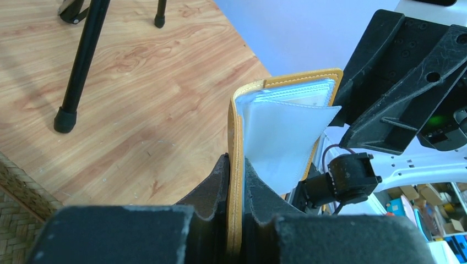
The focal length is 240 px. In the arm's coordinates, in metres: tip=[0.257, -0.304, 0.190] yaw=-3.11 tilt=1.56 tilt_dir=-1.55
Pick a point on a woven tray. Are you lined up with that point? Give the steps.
Woven tray: pixel (28, 203)
Going straight down, the gripper lands at: (129, 227)
Gap right in the picture ~ -0.093 m
Gap up in the picture ~ -0.002 m
Picture right, in the arm's axes = (cos(yaw), sin(yaw)) = (cos(-3.11), sin(-3.11)) = (-1.000, -0.032)
Picture up, in the arm's axes = (-sin(yaw), cos(yaw)) = (0.032, -1.000)
Move = gap right * picture right + gap up * picture up = -0.093 * (-1.000, -0.032) + (-0.002) * (0.032, -1.000) = (0.093, 0.005) m
Goal = tip + move = (0.257, -0.304) + (0.093, 0.005) = (0.350, -0.299) m
Length of the move = sqrt(0.093**2 + 0.005**2) = 0.093 m
Lined up (within 0.02 m)? 0.093 >= 0.02, so no
